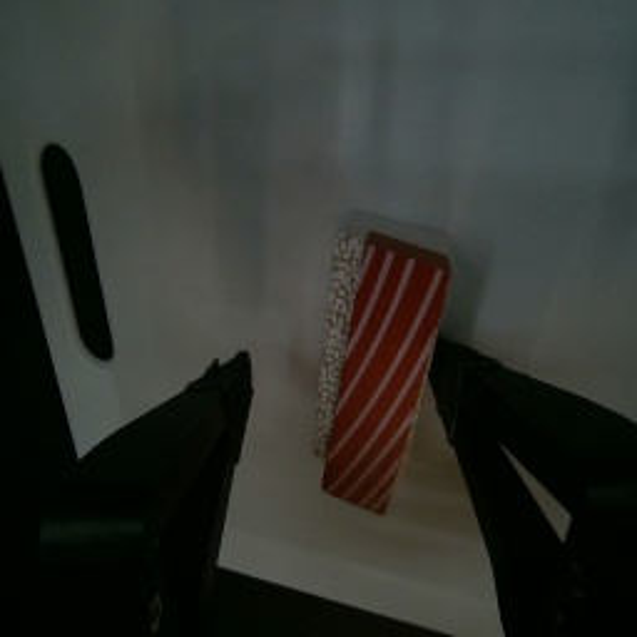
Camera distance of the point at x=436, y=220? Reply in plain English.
Looks like 105 mm.
